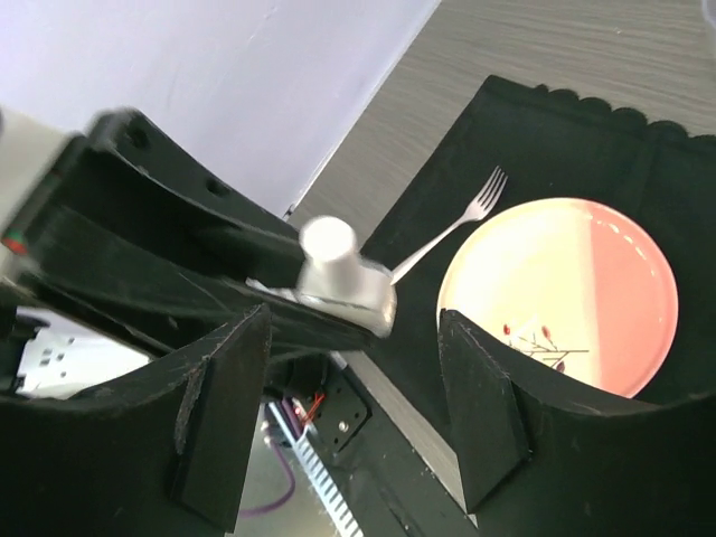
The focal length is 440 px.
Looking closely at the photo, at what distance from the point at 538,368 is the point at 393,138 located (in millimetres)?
550

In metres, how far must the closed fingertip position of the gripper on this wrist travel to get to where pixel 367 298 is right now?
0.014

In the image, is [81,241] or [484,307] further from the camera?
[484,307]

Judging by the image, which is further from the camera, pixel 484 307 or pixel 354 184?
pixel 354 184

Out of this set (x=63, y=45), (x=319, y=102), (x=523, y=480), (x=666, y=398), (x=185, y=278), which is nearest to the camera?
(x=523, y=480)

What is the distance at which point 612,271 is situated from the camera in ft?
1.227

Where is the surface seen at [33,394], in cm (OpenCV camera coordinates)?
(-31.0, 12.0, 41.2)

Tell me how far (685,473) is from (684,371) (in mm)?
357

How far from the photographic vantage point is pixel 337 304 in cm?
16.0

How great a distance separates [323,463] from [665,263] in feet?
1.311

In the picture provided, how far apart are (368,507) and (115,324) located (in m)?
0.383

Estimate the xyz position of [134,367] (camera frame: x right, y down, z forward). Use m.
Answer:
(-0.228, 0.101, 0.441)

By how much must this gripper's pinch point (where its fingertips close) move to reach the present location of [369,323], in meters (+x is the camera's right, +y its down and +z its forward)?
(0.007, 0.003, 0.019)

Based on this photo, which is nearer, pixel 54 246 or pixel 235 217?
pixel 54 246

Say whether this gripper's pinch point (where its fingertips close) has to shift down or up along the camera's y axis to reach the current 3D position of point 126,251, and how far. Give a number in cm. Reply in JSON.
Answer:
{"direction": "up", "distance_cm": 2.4}

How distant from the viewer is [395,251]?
533 millimetres

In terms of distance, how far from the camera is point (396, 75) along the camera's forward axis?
0.643m

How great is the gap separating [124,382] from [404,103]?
23.55 inches

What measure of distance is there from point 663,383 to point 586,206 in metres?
0.162

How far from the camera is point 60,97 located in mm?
517

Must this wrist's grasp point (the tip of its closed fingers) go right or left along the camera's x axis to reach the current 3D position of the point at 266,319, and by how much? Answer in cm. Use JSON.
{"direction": "left", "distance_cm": 3.0}

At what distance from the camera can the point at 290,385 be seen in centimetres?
48.1

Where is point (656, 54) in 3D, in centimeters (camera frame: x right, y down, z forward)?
(28.9, -20.8, 42.3)

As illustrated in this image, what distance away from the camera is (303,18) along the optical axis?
61.5cm

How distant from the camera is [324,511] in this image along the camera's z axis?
1.590ft

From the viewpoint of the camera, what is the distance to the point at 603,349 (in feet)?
1.180

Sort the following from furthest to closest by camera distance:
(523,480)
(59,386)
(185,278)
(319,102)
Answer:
(319,102) > (59,386) > (185,278) > (523,480)
